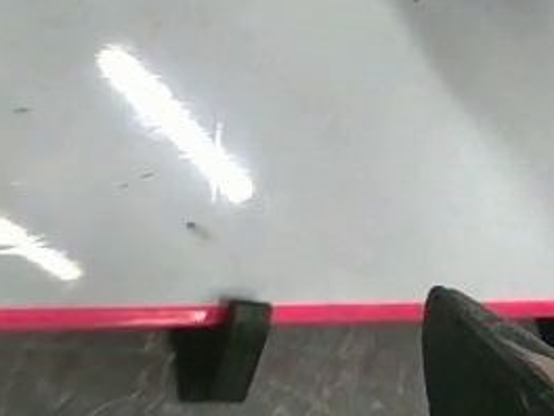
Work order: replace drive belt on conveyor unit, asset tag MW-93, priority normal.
What distance is the spot at (223, 349) from the camera at in inches? Tell me briefly. That's 10.1 inches.
Depth order question: does the spot at (177, 402) come after the spot at (32, 30) going away from the camera? Yes.
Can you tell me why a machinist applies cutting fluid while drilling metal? It cools and lubricates the drill bit, which reduces wear and helps clear away chips.
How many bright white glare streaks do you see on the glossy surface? Two glare streaks
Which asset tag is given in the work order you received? MW-93
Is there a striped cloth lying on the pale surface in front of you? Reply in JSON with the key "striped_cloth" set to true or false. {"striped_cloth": false}
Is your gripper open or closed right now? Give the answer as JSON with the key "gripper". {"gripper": "open"}
Let me check the distance from the spot at (223, 349) to the spot at (177, 410). I need it in inches. Tell me briefly. The distance is about 1.1 inches.
